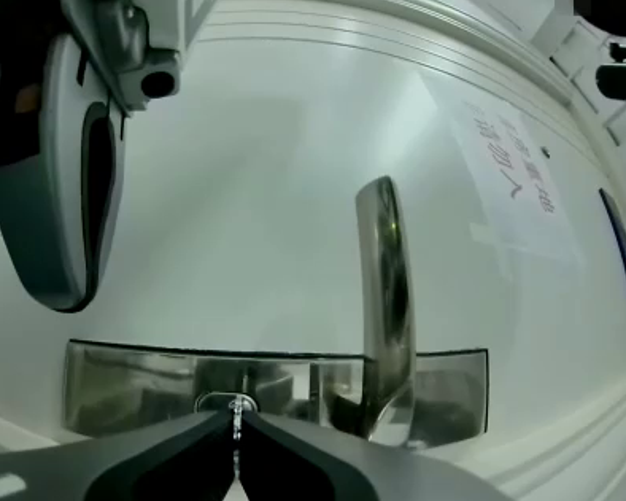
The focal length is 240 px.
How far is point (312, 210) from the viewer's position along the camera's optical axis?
0.200m

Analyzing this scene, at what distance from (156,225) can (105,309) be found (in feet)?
0.262

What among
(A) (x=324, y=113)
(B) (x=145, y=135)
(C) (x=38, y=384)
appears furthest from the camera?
(A) (x=324, y=113)

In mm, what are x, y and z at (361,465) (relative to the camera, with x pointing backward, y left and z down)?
(-59, -20, 65)

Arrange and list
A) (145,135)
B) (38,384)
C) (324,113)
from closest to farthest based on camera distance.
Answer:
(38,384) → (145,135) → (324,113)

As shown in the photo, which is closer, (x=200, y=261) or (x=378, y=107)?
(x=200, y=261)

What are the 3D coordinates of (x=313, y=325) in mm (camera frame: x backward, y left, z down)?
(-165, -2, 52)

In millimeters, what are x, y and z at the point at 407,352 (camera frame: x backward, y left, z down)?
(-98, -42, 42)

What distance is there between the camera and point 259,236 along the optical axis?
182 millimetres

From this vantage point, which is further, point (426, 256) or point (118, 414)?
point (426, 256)

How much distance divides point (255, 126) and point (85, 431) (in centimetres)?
30.9

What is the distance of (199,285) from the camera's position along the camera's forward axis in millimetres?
157

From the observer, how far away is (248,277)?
0.168m

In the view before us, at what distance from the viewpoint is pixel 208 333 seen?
0.479ft

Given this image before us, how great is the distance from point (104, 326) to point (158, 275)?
59 millimetres

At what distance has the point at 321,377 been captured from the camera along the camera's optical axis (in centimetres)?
14.2

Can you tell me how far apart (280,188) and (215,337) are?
0.132m

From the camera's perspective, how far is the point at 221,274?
16.4cm

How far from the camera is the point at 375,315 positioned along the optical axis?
0.110m

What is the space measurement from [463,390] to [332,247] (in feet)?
0.513

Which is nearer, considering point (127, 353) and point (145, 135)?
point (127, 353)

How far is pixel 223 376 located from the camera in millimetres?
132

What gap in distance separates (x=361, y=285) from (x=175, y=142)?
0.708 ft
